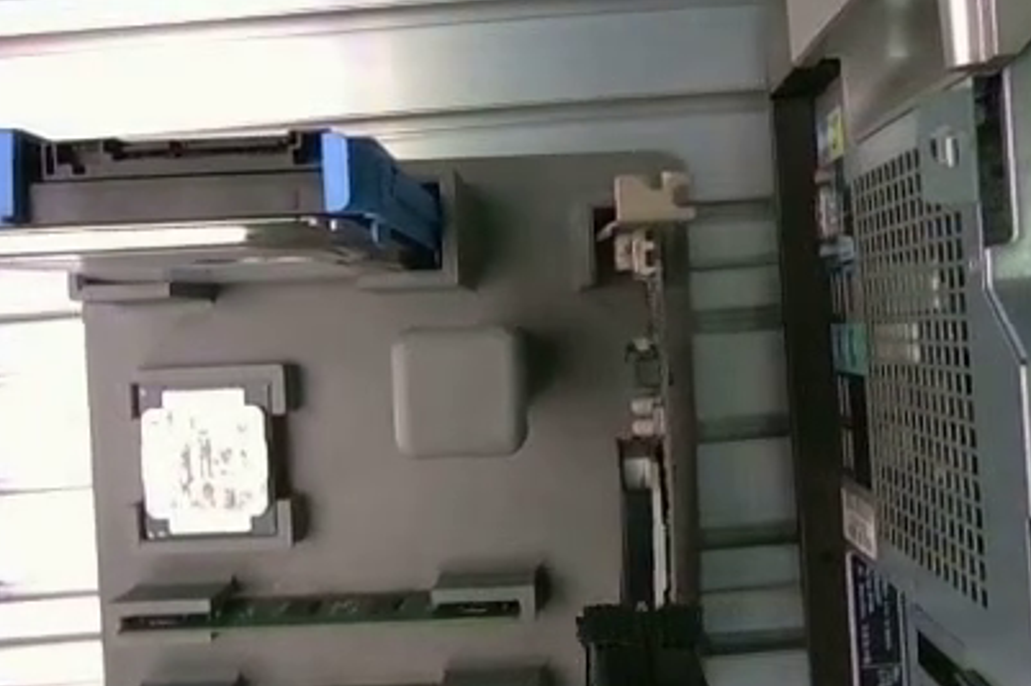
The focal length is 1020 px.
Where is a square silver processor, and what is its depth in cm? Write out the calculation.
Pixel: (204, 440)
Opposite edges: (203, 391), (208, 533)
Apparent size = √((208 − 203)² + (533 − 391)²) = 142 px
Physical size ≈ 4.9 cm
Depth = focal length × physical size ÷ apparent size = 1020 × 4.9 ÷ 142 = 35.2 cm
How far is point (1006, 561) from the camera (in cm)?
21.7
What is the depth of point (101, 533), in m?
0.364
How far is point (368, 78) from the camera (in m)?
0.370
